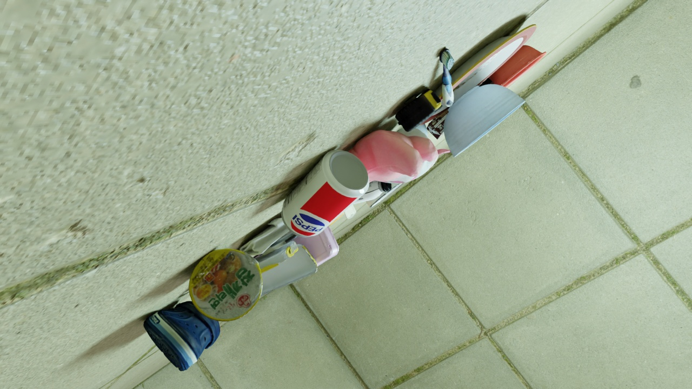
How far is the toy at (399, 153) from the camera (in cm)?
75.9
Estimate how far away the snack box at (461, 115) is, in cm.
96.4
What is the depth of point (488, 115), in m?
0.832
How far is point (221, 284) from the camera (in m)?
0.677
